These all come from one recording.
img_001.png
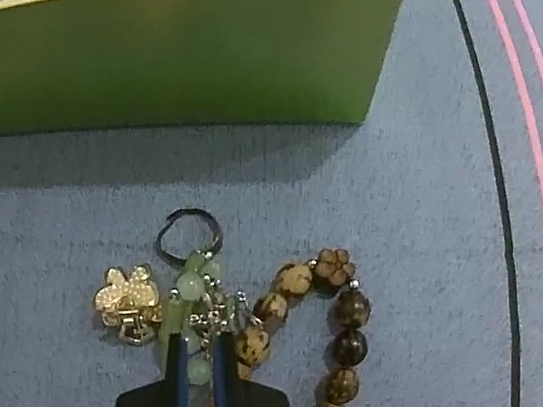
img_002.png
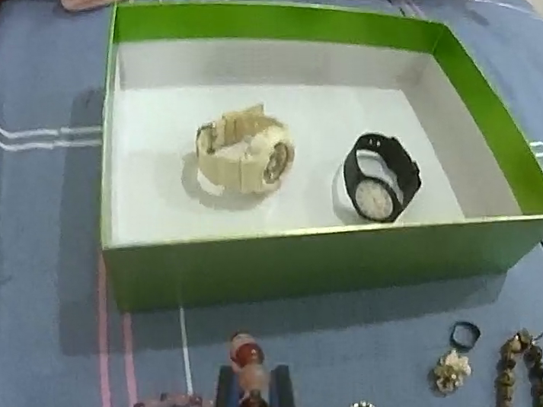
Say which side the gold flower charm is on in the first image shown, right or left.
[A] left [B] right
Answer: [A] left
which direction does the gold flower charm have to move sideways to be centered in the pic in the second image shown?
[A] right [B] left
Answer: [B] left
